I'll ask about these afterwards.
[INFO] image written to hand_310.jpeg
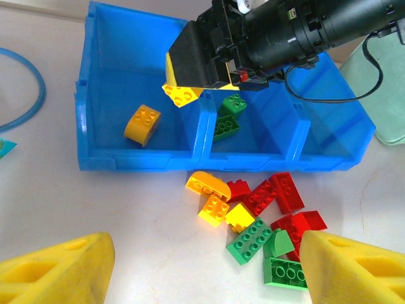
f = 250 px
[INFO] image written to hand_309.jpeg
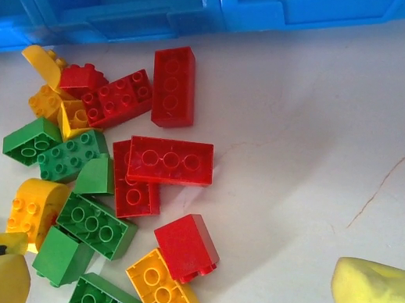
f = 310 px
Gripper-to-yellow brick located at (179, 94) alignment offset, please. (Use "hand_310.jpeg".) 2.8cm to the left, 1.0cm up
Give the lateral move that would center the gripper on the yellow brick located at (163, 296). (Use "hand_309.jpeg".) 1.2cm to the left
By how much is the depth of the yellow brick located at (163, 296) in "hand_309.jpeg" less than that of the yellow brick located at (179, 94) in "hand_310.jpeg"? 4.2cm
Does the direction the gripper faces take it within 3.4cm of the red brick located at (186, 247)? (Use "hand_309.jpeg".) no
